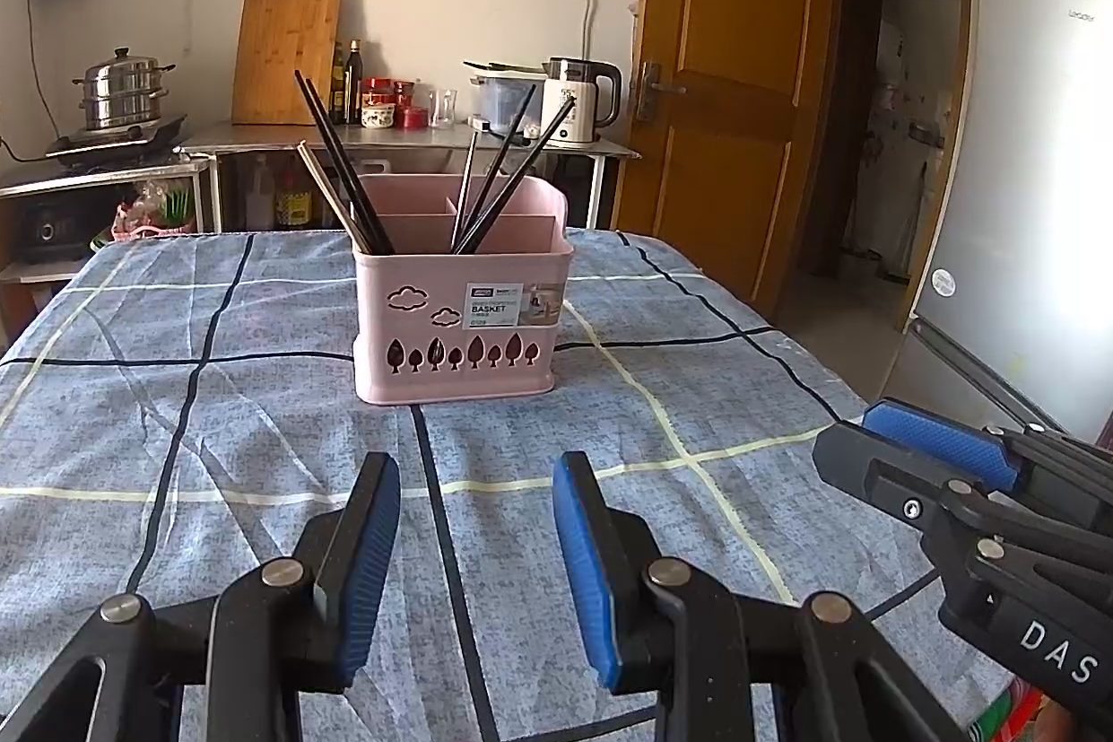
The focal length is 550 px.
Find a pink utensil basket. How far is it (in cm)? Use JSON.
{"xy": [444, 326], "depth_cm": 37.2}
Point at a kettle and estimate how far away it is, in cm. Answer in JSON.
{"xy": [569, 75], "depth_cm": 132.2}
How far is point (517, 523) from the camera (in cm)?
29.2
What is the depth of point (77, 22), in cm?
123.7
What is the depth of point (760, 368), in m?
0.450
